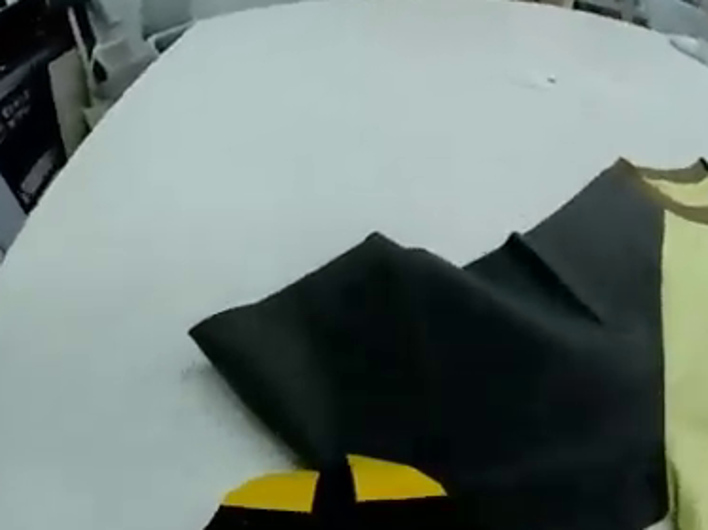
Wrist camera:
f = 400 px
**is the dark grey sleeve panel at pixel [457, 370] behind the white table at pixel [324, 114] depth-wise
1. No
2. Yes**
1.

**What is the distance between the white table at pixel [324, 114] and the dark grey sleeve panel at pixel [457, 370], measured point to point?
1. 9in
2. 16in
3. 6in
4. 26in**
1.

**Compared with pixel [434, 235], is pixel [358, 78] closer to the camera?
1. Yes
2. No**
2.

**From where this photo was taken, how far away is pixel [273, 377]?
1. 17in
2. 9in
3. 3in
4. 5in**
4.

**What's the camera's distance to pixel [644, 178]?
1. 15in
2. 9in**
2.

